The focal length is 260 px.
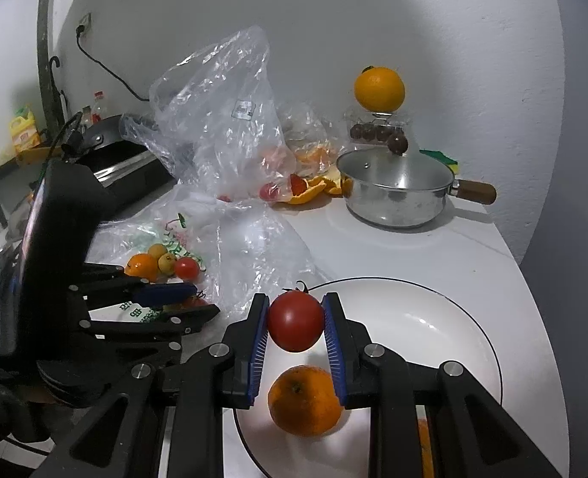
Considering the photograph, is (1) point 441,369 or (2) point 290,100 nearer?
(1) point 441,369

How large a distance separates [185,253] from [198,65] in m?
0.264

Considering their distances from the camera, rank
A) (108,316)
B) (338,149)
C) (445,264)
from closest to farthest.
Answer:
1. (108,316)
2. (445,264)
3. (338,149)

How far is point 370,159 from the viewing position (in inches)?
14.24

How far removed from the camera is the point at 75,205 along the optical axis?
0.237 ft

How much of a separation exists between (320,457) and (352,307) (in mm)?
122

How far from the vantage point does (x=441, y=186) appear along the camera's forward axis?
273 millimetres

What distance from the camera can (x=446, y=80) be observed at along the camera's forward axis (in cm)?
43.1

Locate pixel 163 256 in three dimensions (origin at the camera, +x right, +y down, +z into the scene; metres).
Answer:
(-0.147, 0.021, 0.272)

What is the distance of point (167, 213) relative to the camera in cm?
32.0

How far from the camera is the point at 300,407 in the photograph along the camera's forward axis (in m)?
0.118

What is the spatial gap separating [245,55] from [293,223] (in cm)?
26.1

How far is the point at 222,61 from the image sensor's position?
309mm

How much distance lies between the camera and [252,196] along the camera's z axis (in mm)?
375

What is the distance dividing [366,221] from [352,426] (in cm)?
26.1

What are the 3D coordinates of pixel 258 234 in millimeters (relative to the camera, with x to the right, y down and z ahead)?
(-32, -4, 230)

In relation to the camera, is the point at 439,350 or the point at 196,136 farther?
the point at 196,136
